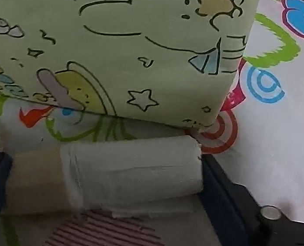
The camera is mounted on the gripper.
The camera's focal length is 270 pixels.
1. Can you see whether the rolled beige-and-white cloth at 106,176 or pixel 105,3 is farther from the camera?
rolled beige-and-white cloth at 106,176
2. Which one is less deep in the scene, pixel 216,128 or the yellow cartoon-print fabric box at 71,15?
yellow cartoon-print fabric box at 71,15
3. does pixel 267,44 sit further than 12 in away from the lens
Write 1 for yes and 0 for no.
0
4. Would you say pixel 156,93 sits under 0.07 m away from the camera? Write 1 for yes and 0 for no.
0
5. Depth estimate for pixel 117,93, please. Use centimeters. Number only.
11.3
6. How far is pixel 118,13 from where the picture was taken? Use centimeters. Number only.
7.5
